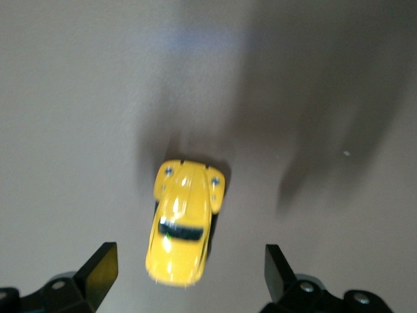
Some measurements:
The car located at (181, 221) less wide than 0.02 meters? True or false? False.
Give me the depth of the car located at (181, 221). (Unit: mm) 158 millimeters.
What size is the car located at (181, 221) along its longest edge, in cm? 8.4 centimeters.
